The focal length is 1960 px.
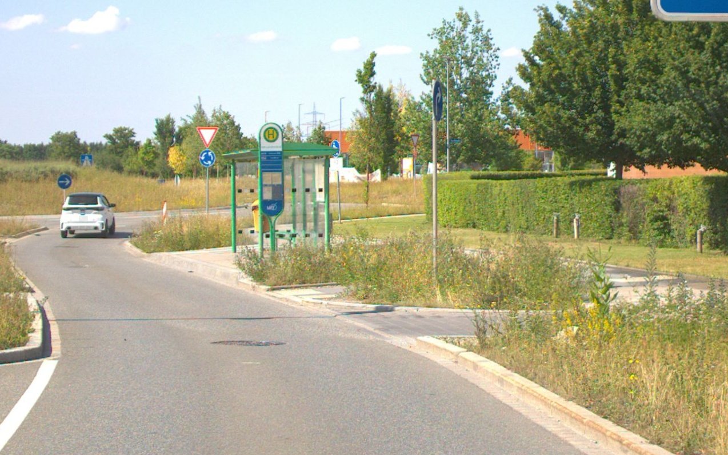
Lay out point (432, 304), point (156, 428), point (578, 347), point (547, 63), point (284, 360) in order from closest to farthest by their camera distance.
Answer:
point (156, 428) → point (578, 347) → point (284, 360) → point (432, 304) → point (547, 63)

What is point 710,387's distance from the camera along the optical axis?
12.5 metres

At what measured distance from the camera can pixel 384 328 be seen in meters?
22.8

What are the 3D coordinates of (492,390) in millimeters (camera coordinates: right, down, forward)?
(1015, 1284, 15513)

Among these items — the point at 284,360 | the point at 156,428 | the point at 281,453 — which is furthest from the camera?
the point at 284,360

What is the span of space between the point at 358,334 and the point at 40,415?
857 cm

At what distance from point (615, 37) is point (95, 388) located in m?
30.6

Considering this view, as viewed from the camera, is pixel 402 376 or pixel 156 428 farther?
pixel 402 376

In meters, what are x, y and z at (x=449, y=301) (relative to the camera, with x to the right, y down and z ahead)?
(1.15, 0.99, 26.46)

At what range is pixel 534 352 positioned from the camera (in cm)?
1712

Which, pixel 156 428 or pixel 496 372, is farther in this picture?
pixel 496 372

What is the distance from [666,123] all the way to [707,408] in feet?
78.1

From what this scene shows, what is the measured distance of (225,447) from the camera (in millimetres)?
11876

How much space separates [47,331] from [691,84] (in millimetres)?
16899

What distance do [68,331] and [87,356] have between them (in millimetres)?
3865

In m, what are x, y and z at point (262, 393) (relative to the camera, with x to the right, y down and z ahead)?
(-0.78, 1.27, 15.09)

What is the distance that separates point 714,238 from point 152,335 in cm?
2000

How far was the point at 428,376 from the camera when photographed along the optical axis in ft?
54.6

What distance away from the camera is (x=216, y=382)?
52.5ft

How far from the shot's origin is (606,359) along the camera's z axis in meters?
14.7

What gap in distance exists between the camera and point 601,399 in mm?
13262

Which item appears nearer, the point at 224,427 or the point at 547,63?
the point at 224,427

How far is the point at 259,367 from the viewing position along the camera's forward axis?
17.4 m
